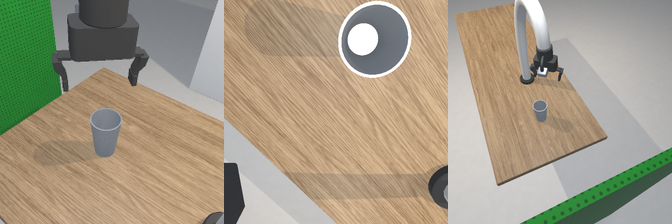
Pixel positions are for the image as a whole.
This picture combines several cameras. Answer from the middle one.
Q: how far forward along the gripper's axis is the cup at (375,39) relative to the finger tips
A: Looks like 24.5 cm.
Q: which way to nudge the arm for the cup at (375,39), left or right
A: Should be right.
